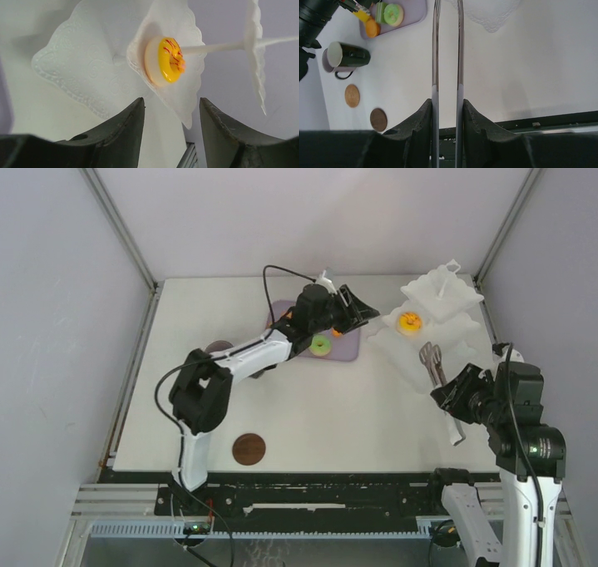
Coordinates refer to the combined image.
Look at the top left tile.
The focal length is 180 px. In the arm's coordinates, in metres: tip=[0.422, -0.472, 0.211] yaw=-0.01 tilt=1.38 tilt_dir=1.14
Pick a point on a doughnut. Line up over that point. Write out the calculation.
Doughnut: at (168, 59)
Spot straight below the gripper: (40, 109)
Gap right in the picture: about 0.059 m
Gap up in the picture: about 0.060 m
Picture right, in the arm's axes = (cos(yaw), sin(yaw)) = (cos(-0.01), sin(-0.01)) = (1.000, -0.010)
Picture up, in the arm's axes = (-sin(yaw), cos(yaw)) = (0.010, 1.000)
Move = gap right * picture right + gap up * picture up = 0.059 * (1.000, -0.010) + 0.060 * (0.010, 1.000) = (0.060, 0.059) m
Goal = tip + move = (0.422, -0.472) + (0.060, 0.059) = (0.482, -0.413) m
Distance to move = sqrt(0.060^2 + 0.059^2) = 0.084 m
Lined up before the move (within 0.02 m)? 0.084 >= 0.02, so no
